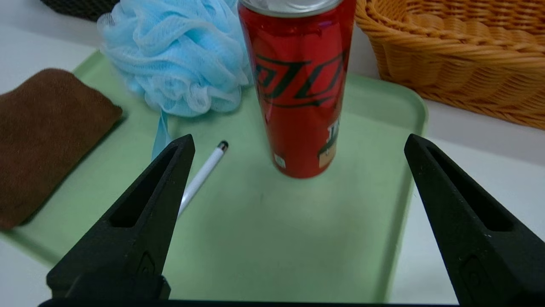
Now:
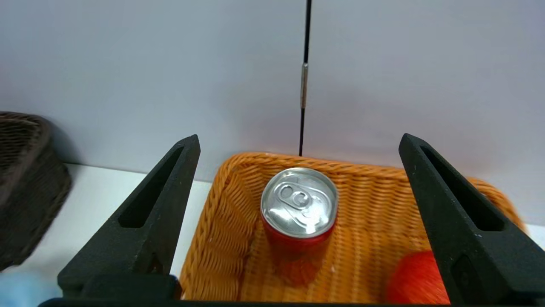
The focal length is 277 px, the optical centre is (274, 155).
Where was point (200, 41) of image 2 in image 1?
out of view
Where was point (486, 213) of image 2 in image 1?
on the gripper
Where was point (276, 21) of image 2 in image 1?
out of view
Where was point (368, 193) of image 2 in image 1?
out of view
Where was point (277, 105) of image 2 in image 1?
out of view
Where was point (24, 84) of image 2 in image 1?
out of view
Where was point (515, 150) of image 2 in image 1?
out of view
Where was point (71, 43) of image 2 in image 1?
out of view
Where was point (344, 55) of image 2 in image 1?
out of view
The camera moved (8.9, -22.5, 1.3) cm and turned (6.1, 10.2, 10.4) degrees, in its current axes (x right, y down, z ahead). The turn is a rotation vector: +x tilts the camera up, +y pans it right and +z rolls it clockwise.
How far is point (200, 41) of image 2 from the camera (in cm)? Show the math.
Match in image 1: out of view, so can't triangulate
Depth ≈ 23.2 cm
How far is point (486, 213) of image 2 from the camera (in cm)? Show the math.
Match in image 1: it moves with the camera, so can't triangulate
Depth ≈ 8.0 cm
